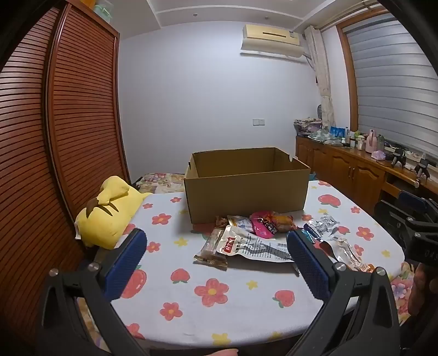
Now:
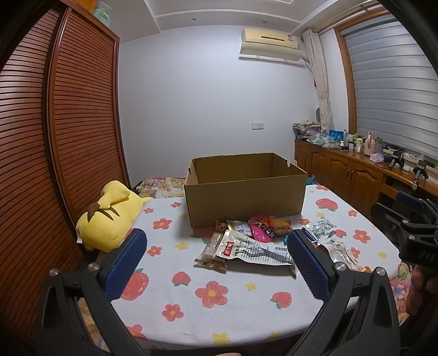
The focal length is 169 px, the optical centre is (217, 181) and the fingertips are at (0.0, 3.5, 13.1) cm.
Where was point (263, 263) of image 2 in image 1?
[265, 260]
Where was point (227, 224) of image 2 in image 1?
[227, 220]
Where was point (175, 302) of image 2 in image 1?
[174, 300]
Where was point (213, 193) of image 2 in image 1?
[213, 187]
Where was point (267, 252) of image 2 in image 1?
[269, 249]
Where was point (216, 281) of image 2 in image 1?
[216, 279]
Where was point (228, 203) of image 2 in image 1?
[230, 198]
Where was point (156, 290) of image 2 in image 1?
[155, 288]
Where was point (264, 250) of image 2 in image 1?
[266, 246]
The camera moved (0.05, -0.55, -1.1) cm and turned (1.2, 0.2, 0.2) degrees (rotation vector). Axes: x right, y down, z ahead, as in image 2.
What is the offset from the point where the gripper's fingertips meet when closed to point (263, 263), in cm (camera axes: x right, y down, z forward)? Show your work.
Match in image 1: (265, 260)
Lens distortion: too large to triangulate
Depth by eye ≈ 27.0 cm
Right of the camera ≈ 8.2 cm
Down from the camera ≈ 14.7 cm
Offset = (right, down, depth) − fingertips = (8.2, 14.7, 27.0) − (0.0, 3.5, 13.1) = (8.2, 11.2, 13.9) cm
Between the fingers? no
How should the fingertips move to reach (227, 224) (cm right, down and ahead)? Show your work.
Match in image 1: (227, 220)
Lens distortion: small
With the camera's turn undone = (227, 220) rotated by (-1.2, -0.2, -0.2) degrees = (227, 224)
Parallax in x = 227 − 227 = 0 px, too small to triangulate
Depth by eye ≈ 38.7 cm
Right of the camera ≈ 2.2 cm
Down from the camera ≈ 10.1 cm
Offset = (right, down, depth) − fingertips = (2.2, 10.1, 38.7) − (0.0, 3.5, 13.1) = (2.2, 6.6, 25.6) cm
Between the fingers? no
